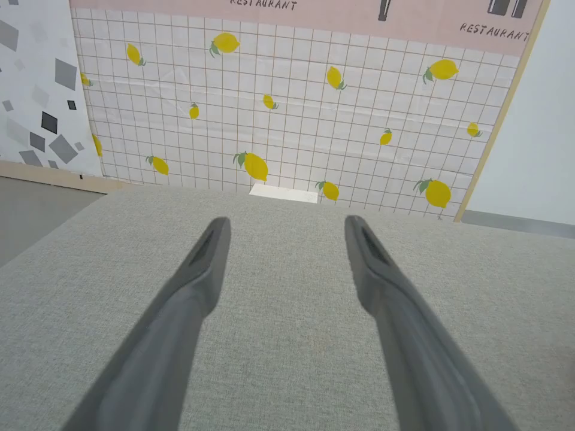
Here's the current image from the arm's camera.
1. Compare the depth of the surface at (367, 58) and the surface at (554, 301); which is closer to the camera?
The surface at (554, 301), it seems.
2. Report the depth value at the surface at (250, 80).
82.4 centimeters.
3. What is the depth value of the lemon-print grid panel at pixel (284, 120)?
I'd say 87.4 centimeters.
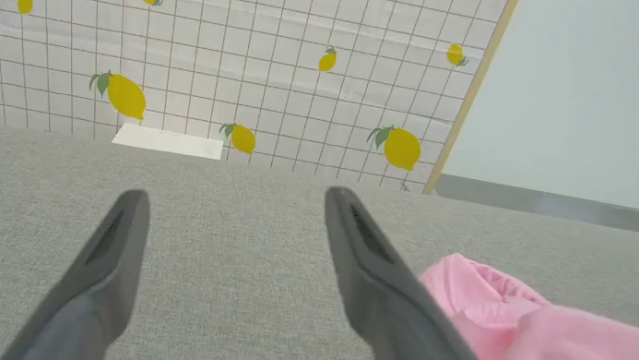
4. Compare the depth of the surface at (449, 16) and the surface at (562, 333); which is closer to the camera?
The surface at (562, 333), it seems.
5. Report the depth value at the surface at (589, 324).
24.4 centimeters.
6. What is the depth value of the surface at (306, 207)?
I'd say 39.8 centimeters.
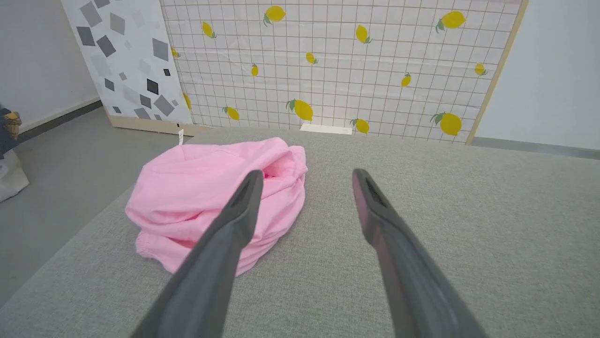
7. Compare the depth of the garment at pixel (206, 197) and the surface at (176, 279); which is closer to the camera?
The surface at (176, 279), it seems.
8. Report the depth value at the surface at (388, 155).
40.2 centimeters.
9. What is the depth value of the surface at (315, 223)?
I'd say 27.4 centimeters.
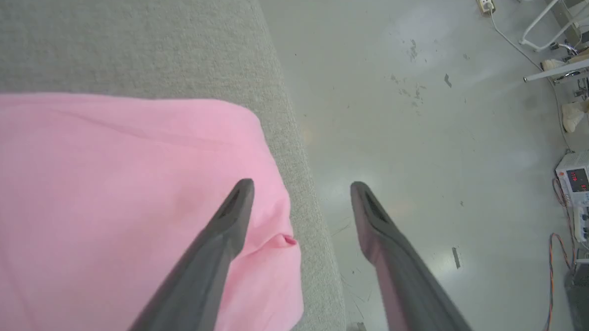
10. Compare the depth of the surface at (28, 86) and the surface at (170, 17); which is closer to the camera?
The surface at (28, 86), it seems.
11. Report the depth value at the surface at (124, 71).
15.1 centimeters.
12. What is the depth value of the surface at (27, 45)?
I'd say 12.6 centimeters.
